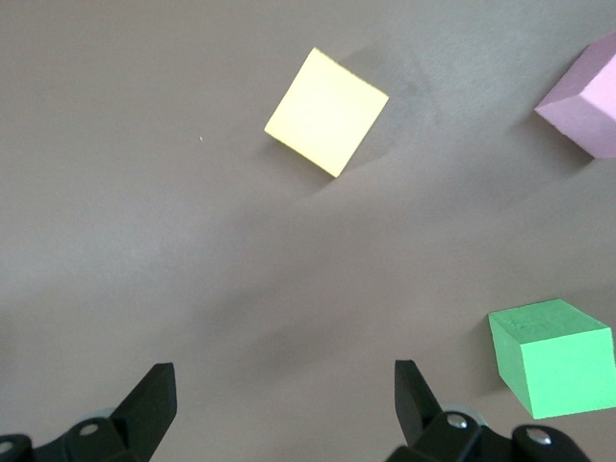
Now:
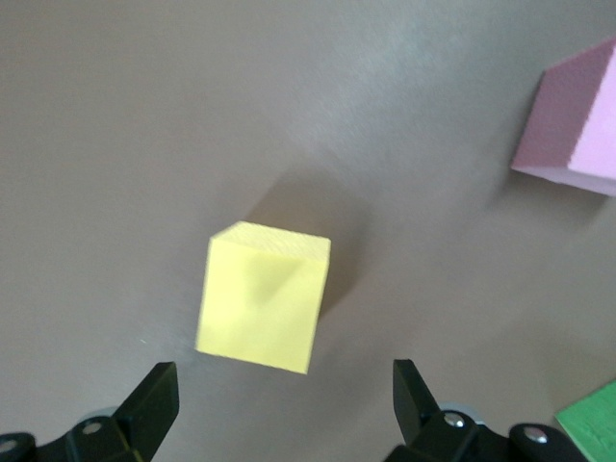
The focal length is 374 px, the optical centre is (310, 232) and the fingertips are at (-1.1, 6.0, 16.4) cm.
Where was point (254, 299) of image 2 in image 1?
[324, 108]
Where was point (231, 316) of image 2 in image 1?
[301, 116]
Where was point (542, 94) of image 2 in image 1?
[580, 59]
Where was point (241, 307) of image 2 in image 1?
[311, 110]
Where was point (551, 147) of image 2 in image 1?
[572, 86]
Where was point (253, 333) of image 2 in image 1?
[312, 133]
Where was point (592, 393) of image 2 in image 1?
[522, 305]
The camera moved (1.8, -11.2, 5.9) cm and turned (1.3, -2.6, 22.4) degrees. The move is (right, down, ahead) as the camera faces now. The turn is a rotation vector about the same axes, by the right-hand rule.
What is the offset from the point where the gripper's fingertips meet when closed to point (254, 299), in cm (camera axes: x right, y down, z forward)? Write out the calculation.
Match in image 1: (324, 108)
Lens distortion: small
Without the rotation = (324, 108) rotated by (-1.3, 2.6, -22.4) degrees = (294, 118)
Shift in y = 118 - 299 = -181 px
Pixels from centre = 118 - 232 = -114 px
Depth = (focal length · move down - pixels from centre · move ahead) / shift = (374 · (-11.2) - (-114) · 5.9) / (-181) = (-4188.8 - (-672.6)) / (-181) = -3516.2 / (-181) = 19.4 cm
Right of the camera = (x - centre x) · depth / focal length = (254 - 310) · 19.4 / 374 = -2.9 cm
Down from the camera = (y - centre y) · depth / focal length = (299 - 232) · 19.4 / 374 = 3.5 cm
From the fingertips = (right, down, depth) - fingertips = (-2.9, 3.5, 19.4) - (-1.1, 6.0, 16.4) = (-1.8, -2.5, 3.0) cm
Is that point where the fingertips would close? no
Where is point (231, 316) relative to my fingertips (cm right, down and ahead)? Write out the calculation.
Match in image 1: (301, 116)
Lens distortion: small
Without the rotation = (301, 116) rotated by (-1.3, 2.6, -22.4) degrees = (276, 134)
Shift in y = 134 - 316 = -182 px
Pixels from centre = 134 - 232 = -98 px
Depth = (focal length · move down - pixels from centre · move ahead) / shift = (374 · (-11.2) - (-98) · 5.9) / (-182) = (-4188.8 - (-578.2)) / (-182) = -3610.6 / (-182) = 19.8 cm
Right of the camera = (x - centre x) · depth / focal length = (231 - 310) · 19.8 / 374 = -4.2 cm
Down from the camera = (y - centre y) · depth / focal length = (316 - 232) · 19.8 / 374 = 4.4 cm
From the fingertips = (right, down, depth) - fingertips = (-4.2, 4.4, 19.8) - (-1.1, 6.0, 16.4) = (-3.1, -1.6, 3.4) cm
Is that point where the fingertips would close? no
